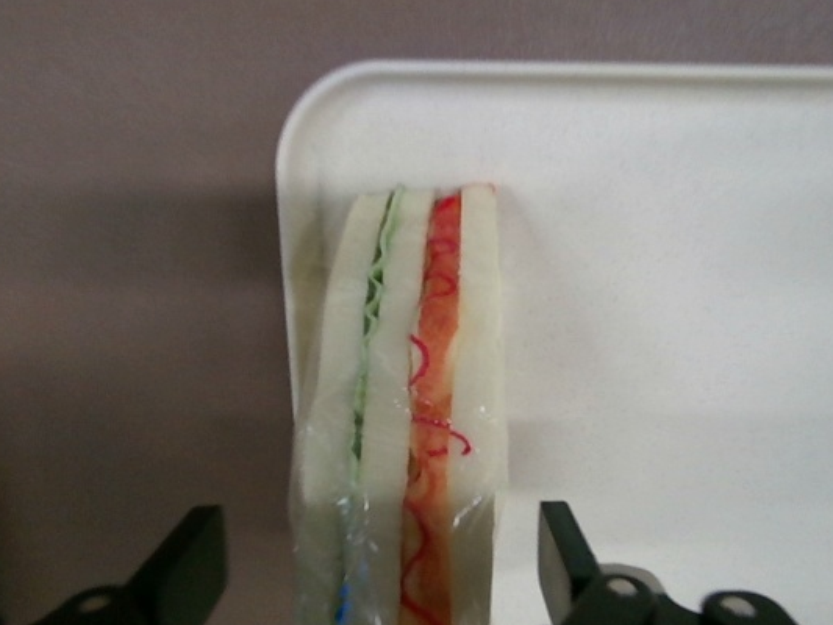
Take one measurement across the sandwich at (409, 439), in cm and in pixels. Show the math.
Actual size ≈ 5.1 cm
Edge pixels: (296, 439), (507, 439)
Apparent size = 507 - 296 = 211 px
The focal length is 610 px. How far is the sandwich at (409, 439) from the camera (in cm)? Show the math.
Depth = focal length · actual size / apparent size = 610 · 5.1 / 211 = 14.7 cm
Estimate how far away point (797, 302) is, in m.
0.211
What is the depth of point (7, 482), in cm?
24.8
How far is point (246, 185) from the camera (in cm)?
20.9
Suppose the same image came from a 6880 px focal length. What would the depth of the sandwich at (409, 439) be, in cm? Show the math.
Depth = focal length · actual size / apparent size = 6880 · 5.1 / 211 = 166.3 cm
